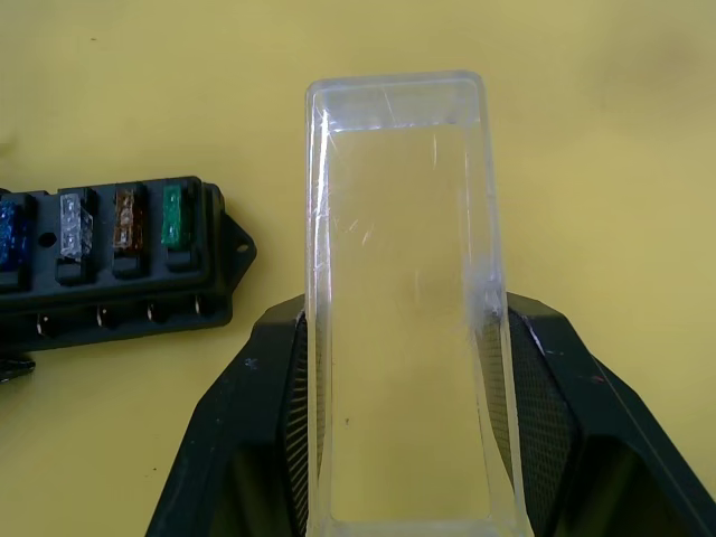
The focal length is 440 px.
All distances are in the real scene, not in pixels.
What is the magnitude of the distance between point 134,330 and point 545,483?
0.123 metres

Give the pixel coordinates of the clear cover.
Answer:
[403,224]

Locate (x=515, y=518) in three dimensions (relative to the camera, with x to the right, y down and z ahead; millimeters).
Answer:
(27, 43, 74)

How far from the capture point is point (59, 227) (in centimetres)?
12.8

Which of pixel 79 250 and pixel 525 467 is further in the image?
pixel 79 250

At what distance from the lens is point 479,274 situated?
0.301 ft

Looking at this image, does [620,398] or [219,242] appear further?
[219,242]

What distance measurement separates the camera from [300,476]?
0.222ft

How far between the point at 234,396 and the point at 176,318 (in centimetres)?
8.5

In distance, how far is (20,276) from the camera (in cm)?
12.3

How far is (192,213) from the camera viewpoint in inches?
5.26

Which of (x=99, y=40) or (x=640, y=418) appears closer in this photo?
(x=640, y=418)

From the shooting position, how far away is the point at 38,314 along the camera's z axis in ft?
0.423

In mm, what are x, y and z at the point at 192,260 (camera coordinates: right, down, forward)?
(-49, -2, 127)

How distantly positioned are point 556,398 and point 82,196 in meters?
0.138

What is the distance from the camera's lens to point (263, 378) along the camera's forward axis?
0.066 meters

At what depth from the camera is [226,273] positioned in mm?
142

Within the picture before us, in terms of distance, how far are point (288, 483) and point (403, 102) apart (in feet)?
0.264
